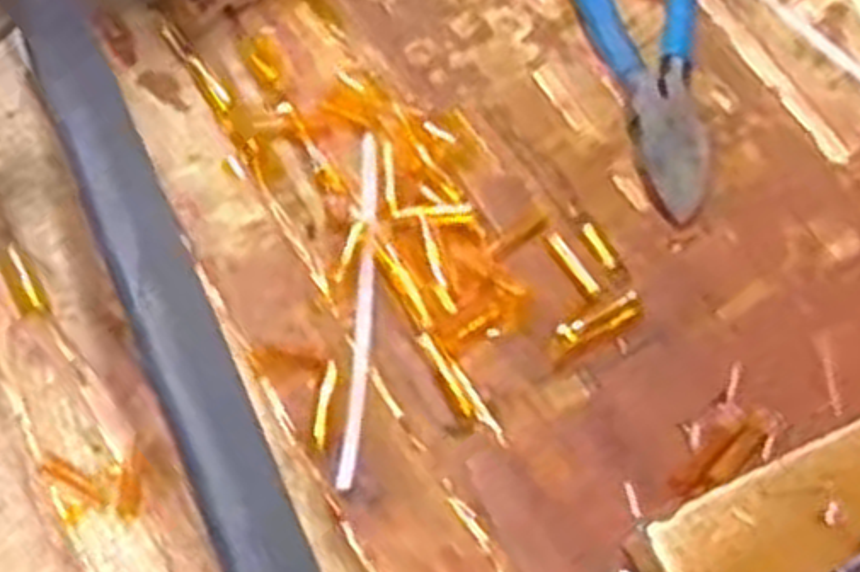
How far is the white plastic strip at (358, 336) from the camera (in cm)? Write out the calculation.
Opposite edges: (376, 138), (347, 497)
Physical span ≈ 10.1 cm
Span in the image = √((376 − 347)² + (497 − 138)²) = 360 px
Focal length ≈ 1240 px
Depth = focal length × physical span ÷ span in the image = 1240 × 10.1 ÷ 360 = 34.8 cm
